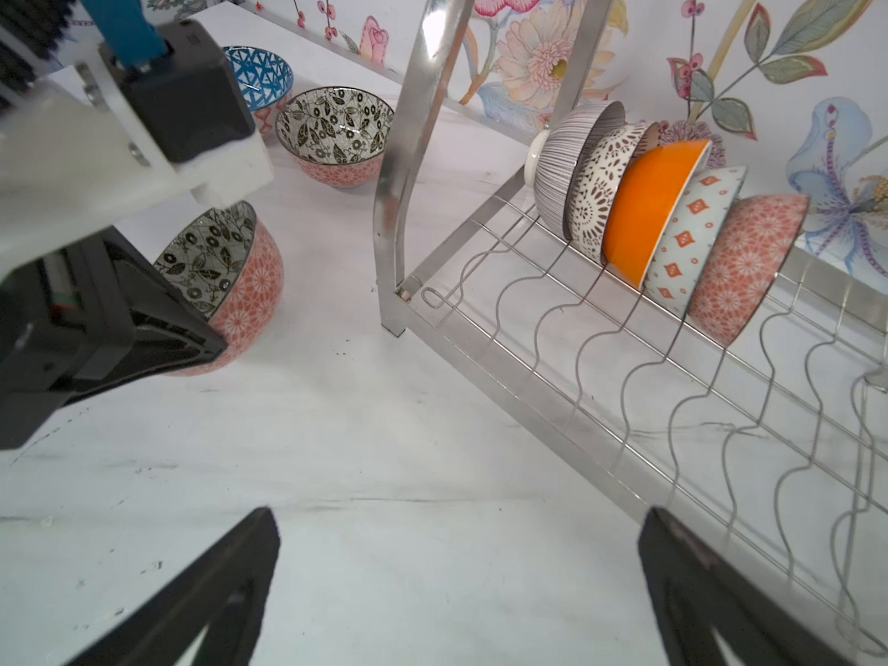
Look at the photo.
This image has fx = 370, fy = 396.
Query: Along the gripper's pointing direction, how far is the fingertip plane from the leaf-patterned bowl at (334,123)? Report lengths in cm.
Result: 40.0 centimeters
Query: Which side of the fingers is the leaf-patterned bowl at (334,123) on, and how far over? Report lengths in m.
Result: Left: 0.129 meters
